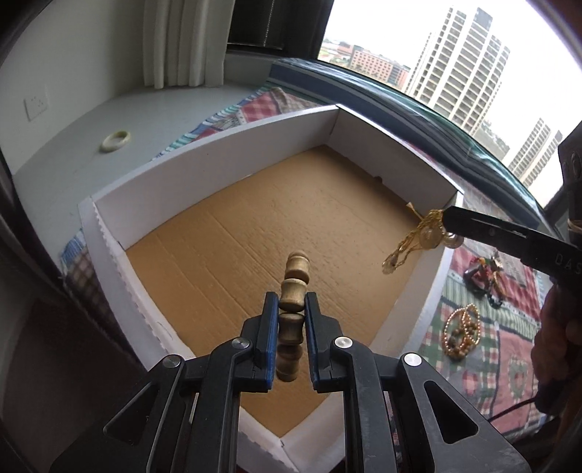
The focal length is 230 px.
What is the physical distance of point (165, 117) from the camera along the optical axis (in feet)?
1.515

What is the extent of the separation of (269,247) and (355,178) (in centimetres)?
24.0

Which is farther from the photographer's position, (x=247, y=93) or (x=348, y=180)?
(x=247, y=93)

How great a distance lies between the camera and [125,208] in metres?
0.203

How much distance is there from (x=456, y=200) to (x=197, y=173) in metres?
0.397

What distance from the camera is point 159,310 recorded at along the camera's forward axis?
20.9cm

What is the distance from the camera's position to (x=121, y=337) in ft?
0.590

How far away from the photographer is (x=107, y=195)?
0.173 meters

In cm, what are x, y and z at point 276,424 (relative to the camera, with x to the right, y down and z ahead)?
(-1.4, 18.7, 16.7)

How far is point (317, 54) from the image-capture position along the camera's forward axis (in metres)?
0.629

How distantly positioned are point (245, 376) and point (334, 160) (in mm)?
444

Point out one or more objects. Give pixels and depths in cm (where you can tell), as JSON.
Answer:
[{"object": "pale ring", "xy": [115, 140]}, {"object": "white box", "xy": [203, 175], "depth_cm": 27.7}, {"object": "wooden bead bracelet", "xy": [293, 292]}, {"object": "plaid quilt", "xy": [511, 329]}, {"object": "gold bead bracelet", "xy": [460, 330]}]

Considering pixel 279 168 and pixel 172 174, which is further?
pixel 279 168

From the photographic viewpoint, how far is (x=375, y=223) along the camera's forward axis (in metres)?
0.358

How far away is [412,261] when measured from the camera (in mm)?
327

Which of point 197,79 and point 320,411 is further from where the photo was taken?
point 197,79

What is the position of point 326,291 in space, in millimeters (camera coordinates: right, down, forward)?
(43, 67, 267)

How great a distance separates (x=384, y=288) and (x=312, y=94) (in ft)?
2.029
